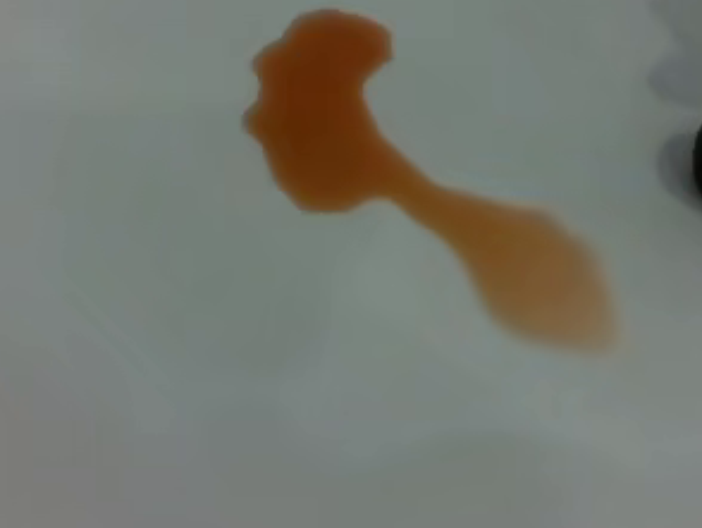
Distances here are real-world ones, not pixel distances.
Please determine how far apart pixel (x=617, y=414) and pixel (x=385, y=495) are. A rough figure will do. Write numbers in words.
Answer: fifty-nine millimetres
What's the camera depth reading for pixel (x=206, y=309)? A rough figure will do. Write numbers in words.
Answer: two hundred sixty-nine millimetres
Find the depth of pixel (x=371, y=230). A rough figure will do. Write numbers in words.
Answer: two hundred ninety-seven millimetres
What's the straight distance from pixel (x=96, y=216) over to pixel (x=371, y=230)? A rough figure will do. Write numbers in words.
Answer: fifty-eight millimetres
In this picture, how far from the camera is pixel (x=328, y=216)? A rough figure will do. Write numbers in words.
Answer: two hundred ninety-four millimetres
Pixel (x=581, y=321) to pixel (x=328, y=216), how far? A rough figure will do. Write numbers in words.
Answer: fifty-eight millimetres
How far into the scene is pixel (x=617, y=414), counting from the camera? A rough figure will do. Write numbers in words.
Answer: two hundred ninety-four millimetres
Find the distance between pixel (x=96, y=216) and the camera. A rough figure will do. Write numbers in words.
Answer: two hundred seventy-two millimetres
